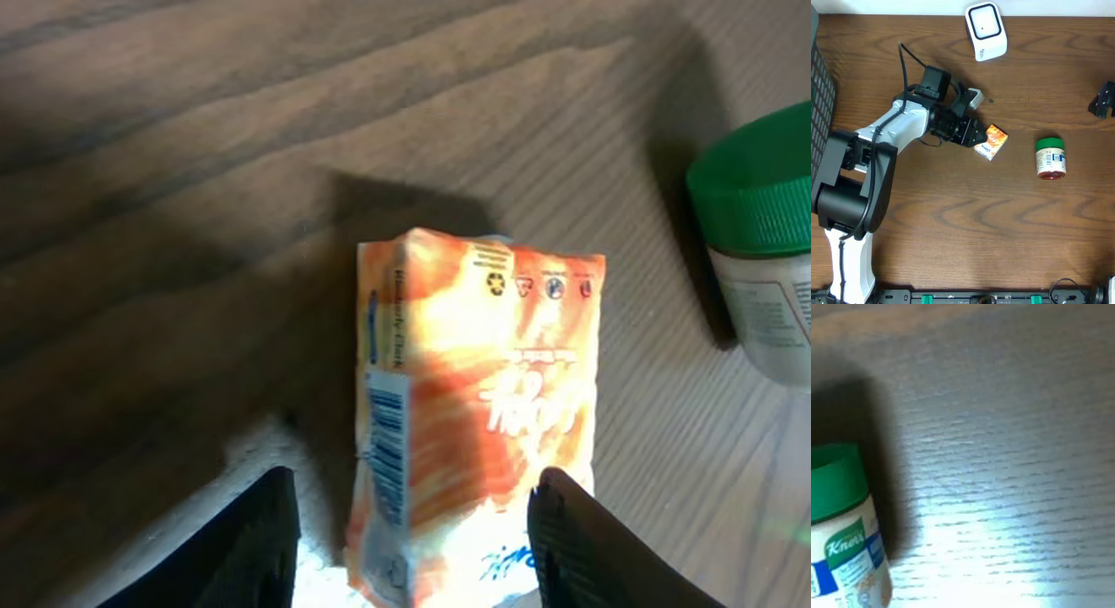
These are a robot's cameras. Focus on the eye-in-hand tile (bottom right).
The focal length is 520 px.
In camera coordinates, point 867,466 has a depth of 28.2cm.
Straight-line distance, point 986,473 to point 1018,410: 3.7cm.
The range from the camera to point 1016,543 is 28.2cm.
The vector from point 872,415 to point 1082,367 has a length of 10.8cm.
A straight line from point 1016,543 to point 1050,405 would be 7.5cm long.
